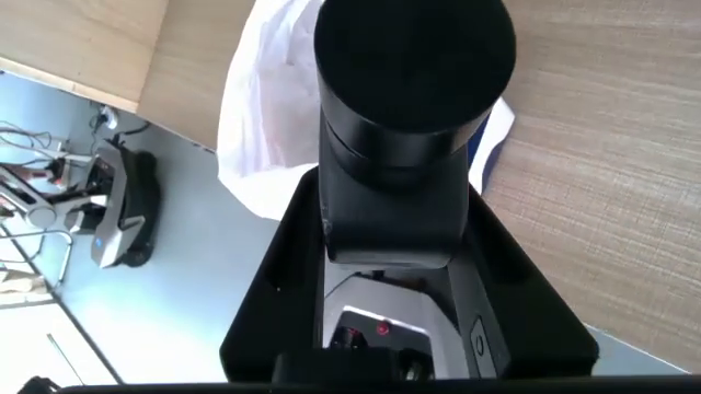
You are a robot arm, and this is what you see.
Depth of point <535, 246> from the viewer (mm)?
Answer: About 326 millimeters
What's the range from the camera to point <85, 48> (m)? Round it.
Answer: About 0.64 meters
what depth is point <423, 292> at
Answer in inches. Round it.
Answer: About 36 inches
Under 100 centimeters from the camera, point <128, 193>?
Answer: No
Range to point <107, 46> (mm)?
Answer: About 667 millimeters
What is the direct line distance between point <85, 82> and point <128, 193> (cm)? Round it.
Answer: About 129 centimeters
